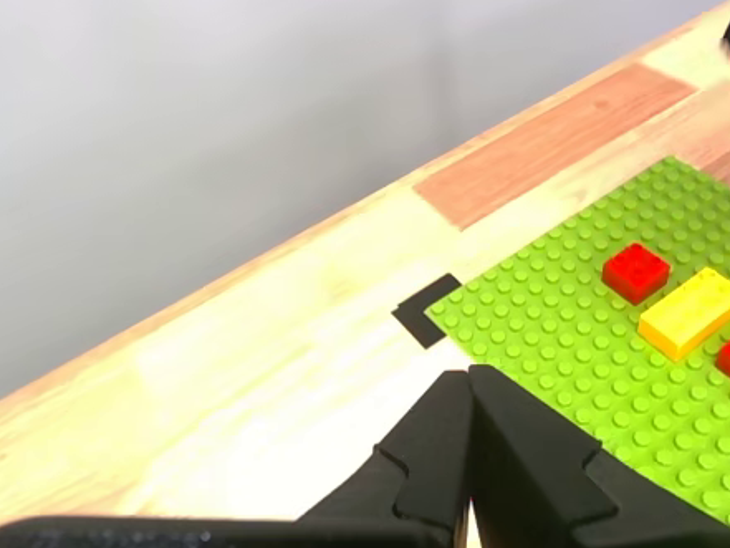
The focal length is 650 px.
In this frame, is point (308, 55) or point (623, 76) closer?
point (623, 76)

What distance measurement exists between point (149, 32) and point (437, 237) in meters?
0.60

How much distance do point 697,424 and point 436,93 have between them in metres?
0.97

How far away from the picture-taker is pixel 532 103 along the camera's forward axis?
1377 mm

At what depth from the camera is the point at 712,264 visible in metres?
0.45

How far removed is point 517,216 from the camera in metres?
0.53

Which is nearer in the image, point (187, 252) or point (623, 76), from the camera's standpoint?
point (623, 76)

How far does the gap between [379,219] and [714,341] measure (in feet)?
0.90

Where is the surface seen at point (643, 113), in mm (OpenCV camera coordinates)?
(257, -149, 586)

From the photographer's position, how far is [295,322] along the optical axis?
495mm

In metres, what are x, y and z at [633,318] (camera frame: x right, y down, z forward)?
(0.181, 0.030, 0.429)

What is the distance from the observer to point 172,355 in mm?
498

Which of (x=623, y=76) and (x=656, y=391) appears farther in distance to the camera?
(x=623, y=76)

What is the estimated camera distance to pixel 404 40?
1132mm

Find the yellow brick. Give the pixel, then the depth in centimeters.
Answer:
(694, 315), 40.2 centimeters

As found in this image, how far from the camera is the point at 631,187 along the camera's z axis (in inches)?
20.38

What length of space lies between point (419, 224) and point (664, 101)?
0.27 m

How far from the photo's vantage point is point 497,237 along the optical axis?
51.3 cm
